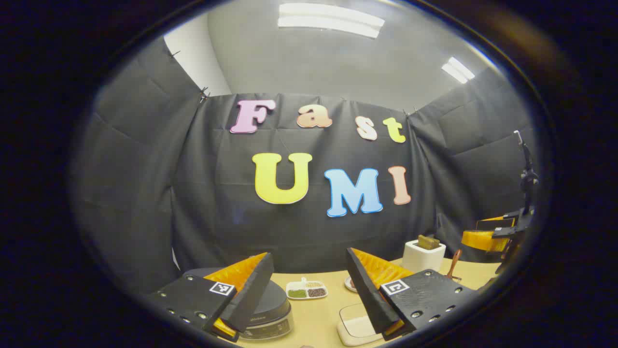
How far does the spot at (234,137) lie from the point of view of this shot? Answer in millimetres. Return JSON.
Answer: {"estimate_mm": 942}
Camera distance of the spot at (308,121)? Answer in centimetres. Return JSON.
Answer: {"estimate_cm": 110}
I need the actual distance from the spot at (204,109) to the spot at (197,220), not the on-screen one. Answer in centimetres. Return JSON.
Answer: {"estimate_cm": 98}
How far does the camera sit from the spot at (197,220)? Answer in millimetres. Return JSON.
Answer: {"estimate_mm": 687}
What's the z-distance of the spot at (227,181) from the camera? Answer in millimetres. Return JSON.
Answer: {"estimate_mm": 826}
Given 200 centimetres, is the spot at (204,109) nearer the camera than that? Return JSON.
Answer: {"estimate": true}
